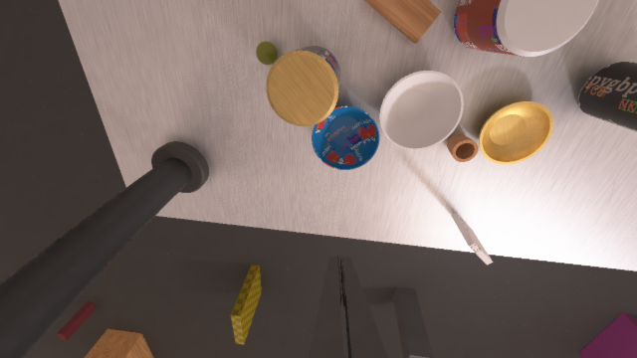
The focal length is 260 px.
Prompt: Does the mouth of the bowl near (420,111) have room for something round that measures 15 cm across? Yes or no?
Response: No

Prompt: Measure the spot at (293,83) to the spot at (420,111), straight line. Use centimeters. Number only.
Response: 20

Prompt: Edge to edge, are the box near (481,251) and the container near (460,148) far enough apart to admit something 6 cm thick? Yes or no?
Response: Yes

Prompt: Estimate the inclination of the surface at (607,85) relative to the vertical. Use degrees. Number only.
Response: 0

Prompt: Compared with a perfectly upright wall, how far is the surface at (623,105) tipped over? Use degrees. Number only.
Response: 0

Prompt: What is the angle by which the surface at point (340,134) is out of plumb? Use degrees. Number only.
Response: 90

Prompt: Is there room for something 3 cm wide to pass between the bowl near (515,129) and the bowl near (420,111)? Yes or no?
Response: Yes

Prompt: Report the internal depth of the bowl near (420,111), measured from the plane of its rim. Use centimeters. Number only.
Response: 4

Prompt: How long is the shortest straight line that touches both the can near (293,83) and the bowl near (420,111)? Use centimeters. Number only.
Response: 6

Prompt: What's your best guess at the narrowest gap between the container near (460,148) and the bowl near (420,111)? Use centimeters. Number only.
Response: 2

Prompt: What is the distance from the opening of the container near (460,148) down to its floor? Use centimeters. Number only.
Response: 3

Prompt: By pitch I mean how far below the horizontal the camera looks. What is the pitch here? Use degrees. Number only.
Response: 60

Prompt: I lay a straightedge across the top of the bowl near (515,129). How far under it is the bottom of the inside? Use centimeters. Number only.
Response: 2

